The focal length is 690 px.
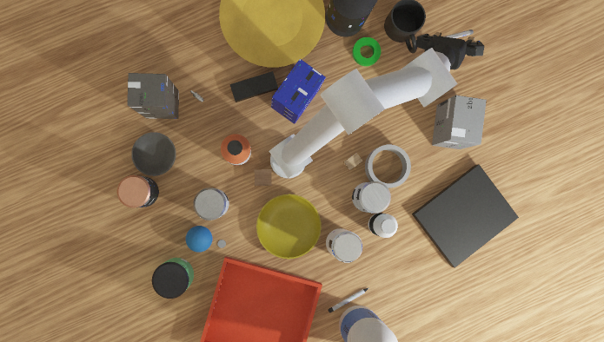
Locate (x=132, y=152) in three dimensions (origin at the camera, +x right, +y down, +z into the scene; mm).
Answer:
(-362, -40, 1487)

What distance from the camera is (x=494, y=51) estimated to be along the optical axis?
1.569 meters

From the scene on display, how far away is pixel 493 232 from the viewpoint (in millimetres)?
1523

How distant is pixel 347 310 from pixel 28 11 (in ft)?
3.120

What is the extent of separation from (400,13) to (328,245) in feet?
1.796

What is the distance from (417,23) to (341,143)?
318mm

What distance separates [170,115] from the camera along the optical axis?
1.448m

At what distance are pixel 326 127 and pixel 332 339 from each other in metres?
0.686

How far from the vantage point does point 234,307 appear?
1.511 m

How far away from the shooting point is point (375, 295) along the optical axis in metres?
1.532

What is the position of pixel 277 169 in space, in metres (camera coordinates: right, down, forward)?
(-0.052, -0.003, 1.496)

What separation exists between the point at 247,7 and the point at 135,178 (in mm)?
457

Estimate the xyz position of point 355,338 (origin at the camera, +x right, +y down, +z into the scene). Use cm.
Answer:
(9.9, 31.3, 129.3)

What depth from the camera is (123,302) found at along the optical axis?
1501 mm

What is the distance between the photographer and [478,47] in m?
1.178

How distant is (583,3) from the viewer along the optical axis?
158.5cm

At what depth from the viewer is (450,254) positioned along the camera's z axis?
151.6 cm

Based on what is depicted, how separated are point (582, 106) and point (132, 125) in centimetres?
101.7
